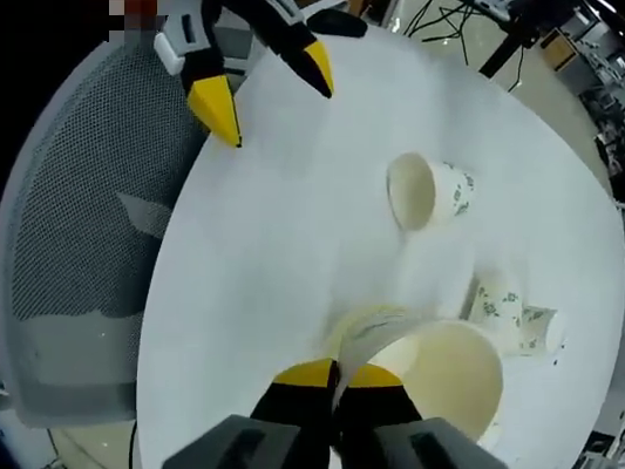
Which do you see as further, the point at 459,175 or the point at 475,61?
the point at 475,61

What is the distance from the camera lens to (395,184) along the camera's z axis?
0.837 ft

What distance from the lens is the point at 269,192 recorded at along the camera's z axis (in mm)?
244

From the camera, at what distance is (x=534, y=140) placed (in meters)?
0.308

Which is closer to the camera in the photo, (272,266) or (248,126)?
(272,266)

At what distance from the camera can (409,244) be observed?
24.4cm

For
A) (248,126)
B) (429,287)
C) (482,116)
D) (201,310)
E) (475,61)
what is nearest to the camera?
(201,310)

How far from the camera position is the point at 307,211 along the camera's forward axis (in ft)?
0.797

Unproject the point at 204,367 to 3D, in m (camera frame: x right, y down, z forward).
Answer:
(-0.111, 0.131, 0.204)

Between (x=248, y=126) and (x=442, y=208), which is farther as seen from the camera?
(x=248, y=126)

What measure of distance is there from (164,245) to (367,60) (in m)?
0.366

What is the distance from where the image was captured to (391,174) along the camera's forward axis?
10.16 inches

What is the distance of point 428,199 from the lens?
20.3 centimetres

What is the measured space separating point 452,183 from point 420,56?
0.977 feet

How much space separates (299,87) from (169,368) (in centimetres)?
36.0

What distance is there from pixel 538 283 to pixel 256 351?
1.302 ft

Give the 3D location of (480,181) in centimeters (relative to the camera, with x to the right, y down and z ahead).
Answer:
(22.3, -7.4, 27.0)

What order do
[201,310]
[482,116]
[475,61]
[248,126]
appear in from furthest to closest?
[475,61] → [482,116] → [248,126] → [201,310]

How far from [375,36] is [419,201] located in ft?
1.068

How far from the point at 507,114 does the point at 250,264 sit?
495 mm

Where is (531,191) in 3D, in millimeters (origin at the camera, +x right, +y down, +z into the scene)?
(354, -75, 280)

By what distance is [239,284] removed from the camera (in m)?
0.224

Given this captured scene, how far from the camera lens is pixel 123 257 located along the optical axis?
28.5cm
